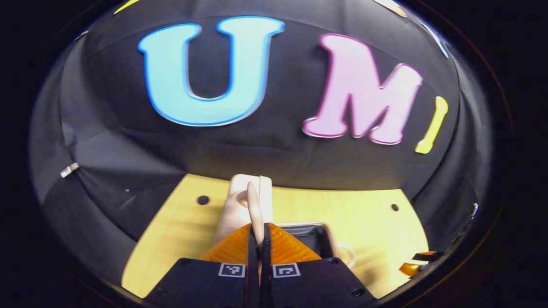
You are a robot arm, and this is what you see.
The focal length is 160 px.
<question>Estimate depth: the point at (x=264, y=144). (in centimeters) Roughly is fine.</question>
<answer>44 cm</answer>
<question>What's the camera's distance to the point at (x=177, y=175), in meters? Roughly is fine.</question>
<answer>0.58 m</answer>
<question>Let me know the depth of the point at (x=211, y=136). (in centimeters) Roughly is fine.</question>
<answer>41 cm</answer>
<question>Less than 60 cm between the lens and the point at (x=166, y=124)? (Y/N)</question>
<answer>Y</answer>
